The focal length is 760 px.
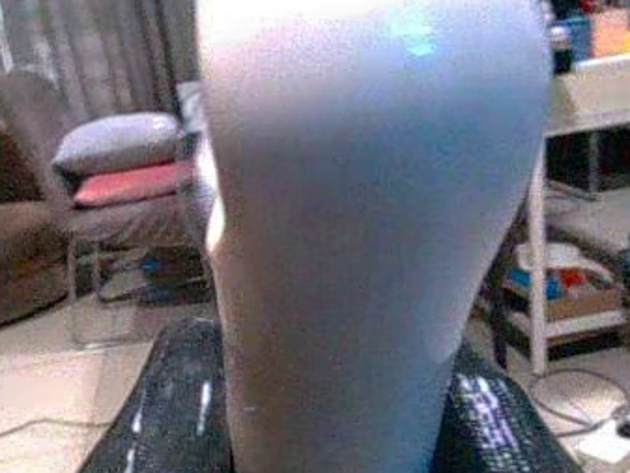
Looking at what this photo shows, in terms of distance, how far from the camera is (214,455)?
0.203ft

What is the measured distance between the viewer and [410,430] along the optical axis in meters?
0.062

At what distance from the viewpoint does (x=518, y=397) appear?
0.075 m

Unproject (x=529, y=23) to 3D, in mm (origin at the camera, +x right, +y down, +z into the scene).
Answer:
(18, -17, 65)

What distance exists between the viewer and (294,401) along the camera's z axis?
0.060m

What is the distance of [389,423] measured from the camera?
0.060 m

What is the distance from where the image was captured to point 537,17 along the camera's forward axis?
0.067m

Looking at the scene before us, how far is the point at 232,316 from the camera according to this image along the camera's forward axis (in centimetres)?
5.9

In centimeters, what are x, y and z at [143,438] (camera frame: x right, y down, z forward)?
(-1.4, 1.7, 6.2)

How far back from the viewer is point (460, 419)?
0.071 metres

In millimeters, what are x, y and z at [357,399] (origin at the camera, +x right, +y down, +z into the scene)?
(3, 13, 59)

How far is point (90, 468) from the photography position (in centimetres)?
6.2
